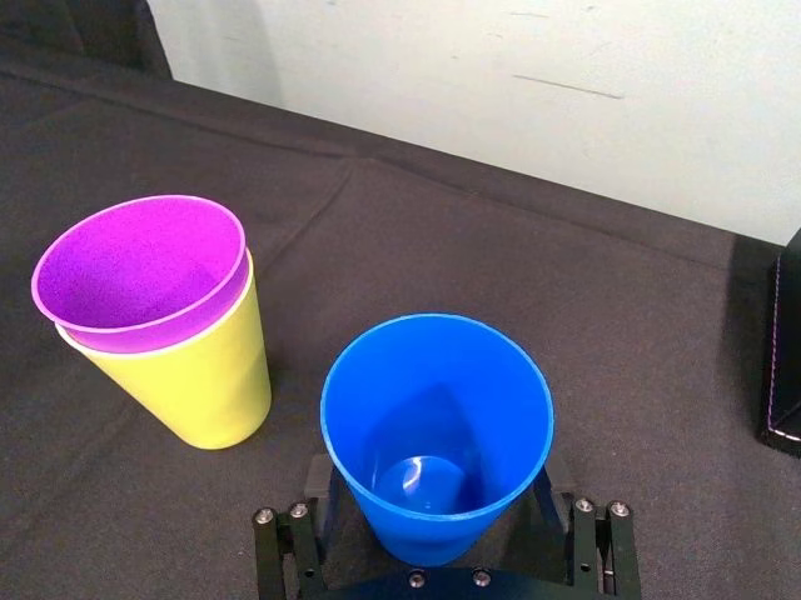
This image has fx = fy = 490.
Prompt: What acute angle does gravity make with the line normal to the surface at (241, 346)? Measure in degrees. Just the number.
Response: 83

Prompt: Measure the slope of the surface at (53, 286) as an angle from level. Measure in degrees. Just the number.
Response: 76

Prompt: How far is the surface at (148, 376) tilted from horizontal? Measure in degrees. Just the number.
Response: 82

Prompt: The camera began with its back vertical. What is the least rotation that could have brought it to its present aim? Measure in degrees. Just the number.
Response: 48

